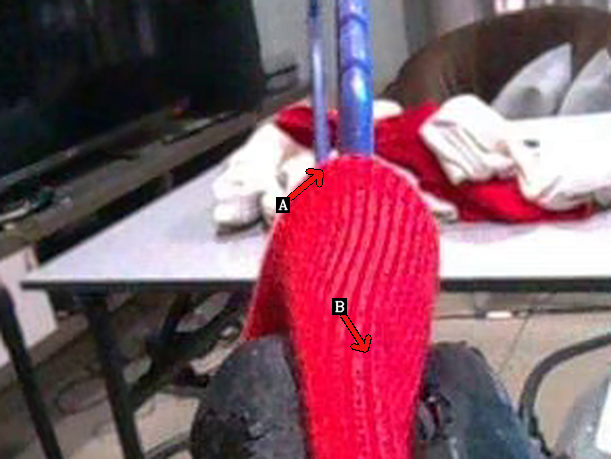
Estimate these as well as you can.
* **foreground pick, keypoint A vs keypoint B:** Keypoint B.
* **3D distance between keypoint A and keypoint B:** 0.030 meters.
